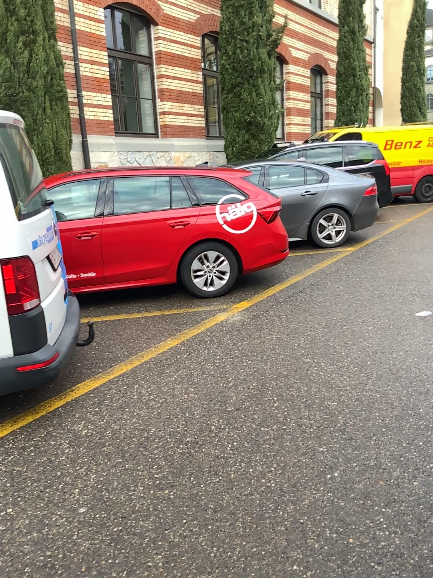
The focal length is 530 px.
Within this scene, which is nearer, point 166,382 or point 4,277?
point 4,277

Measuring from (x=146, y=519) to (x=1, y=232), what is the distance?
167cm

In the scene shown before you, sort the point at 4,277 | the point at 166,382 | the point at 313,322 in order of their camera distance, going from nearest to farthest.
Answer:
1. the point at 4,277
2. the point at 166,382
3. the point at 313,322

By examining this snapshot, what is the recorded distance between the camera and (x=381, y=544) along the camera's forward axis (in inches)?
83.5

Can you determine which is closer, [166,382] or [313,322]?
[166,382]

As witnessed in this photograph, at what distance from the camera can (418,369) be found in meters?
3.71

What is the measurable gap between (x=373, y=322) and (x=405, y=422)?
181 centimetres

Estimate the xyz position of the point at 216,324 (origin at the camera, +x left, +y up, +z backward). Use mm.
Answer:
(2, -332, -4915)

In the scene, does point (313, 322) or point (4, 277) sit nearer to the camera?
point (4, 277)

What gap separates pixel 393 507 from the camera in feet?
7.64

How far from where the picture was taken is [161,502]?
2.44m

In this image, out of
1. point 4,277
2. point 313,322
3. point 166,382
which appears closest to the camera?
point 4,277

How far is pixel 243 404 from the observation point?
11.0 feet

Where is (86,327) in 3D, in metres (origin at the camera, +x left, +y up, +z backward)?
(1.22, -0.36, -4.96)

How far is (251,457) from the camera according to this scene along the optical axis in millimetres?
2763

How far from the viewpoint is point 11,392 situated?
3608mm

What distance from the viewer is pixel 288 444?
286 centimetres

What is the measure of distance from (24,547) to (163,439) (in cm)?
95

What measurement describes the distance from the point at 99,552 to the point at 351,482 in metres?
1.18

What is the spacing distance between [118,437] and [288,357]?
1.57 m

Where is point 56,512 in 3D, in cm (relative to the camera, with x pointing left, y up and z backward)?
(73, -102, -241)

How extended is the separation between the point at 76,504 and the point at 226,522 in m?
0.72

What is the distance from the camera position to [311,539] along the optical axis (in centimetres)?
216
